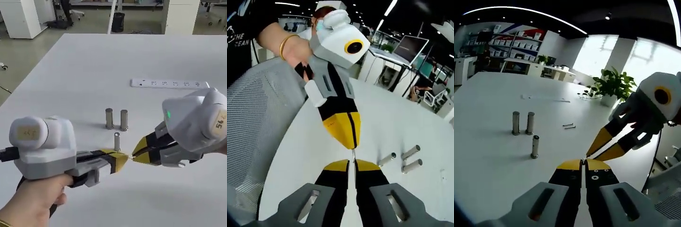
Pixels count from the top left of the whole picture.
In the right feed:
Of the surface at (540, 49) and the surface at (552, 88), the one in front from the camera's view is the surface at (552, 88).
The potted plant near (613, 88) lies at roughly 74.8 centimetres from the camera.
The z-distance from the camera to the surface at (573, 57) is 428.0 centimetres.
